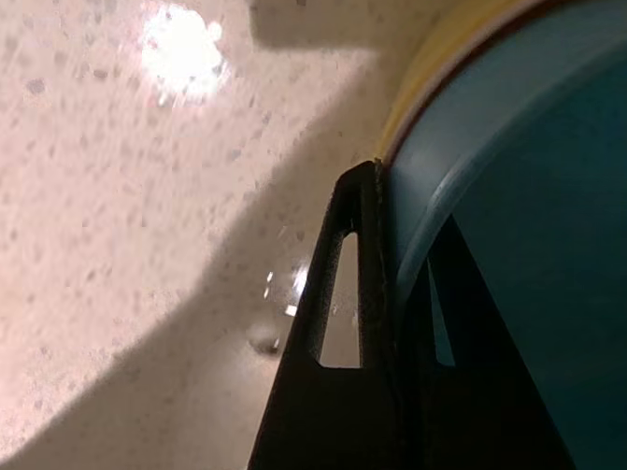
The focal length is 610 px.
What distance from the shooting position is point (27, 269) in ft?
0.687

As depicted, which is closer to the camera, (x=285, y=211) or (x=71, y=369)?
(x=285, y=211)

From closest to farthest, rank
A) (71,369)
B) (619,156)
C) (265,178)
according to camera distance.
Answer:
(619,156), (265,178), (71,369)

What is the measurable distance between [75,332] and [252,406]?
7.7 centimetres

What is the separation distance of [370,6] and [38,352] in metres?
0.176

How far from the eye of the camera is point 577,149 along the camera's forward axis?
5.84 inches

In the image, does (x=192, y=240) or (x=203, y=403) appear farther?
(x=203, y=403)

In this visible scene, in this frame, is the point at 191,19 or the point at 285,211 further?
the point at 285,211

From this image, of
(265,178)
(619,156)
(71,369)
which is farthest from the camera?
(71,369)

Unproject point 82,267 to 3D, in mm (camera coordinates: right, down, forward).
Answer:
(-79, 11, 209)

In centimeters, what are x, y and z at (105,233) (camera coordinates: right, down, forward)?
(-6.8, -0.1, 20.1)

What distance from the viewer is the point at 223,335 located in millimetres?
229

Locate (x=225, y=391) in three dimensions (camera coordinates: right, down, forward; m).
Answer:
(-0.035, 0.063, 0.248)

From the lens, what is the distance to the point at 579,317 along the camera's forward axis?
17.2cm

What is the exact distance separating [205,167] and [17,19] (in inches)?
2.53

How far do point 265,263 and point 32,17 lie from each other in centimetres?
10.2

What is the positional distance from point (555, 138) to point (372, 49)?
0.178 ft

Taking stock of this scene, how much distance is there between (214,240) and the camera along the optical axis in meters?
0.203

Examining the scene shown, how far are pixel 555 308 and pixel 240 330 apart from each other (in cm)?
11.2

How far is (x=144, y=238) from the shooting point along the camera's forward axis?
0.202 metres

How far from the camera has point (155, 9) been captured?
6.23 inches

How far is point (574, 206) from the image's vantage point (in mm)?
160

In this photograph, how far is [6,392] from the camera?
247 millimetres
